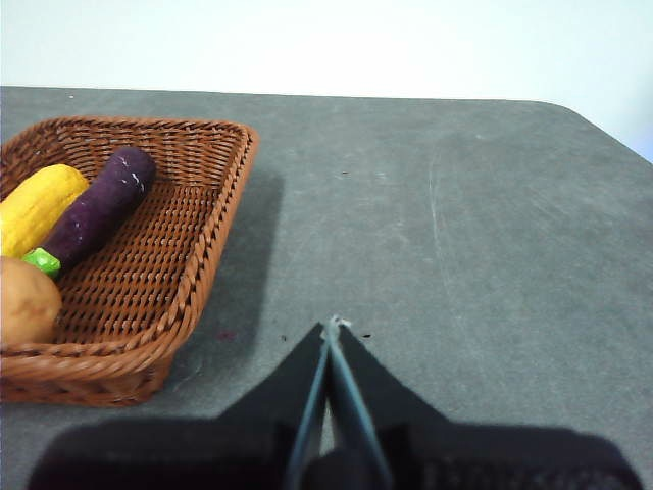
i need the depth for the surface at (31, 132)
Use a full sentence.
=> The surface at (31, 132) sits 14.9 in from the camera.
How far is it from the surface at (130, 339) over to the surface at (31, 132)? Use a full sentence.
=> The 3D distance between the surface at (130, 339) and the surface at (31, 132) comes to 10.8 in.
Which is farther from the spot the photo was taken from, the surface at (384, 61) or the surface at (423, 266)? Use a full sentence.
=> Between the surface at (384, 61) and the surface at (423, 266), the greater distance from the camera belongs to the surface at (384, 61).
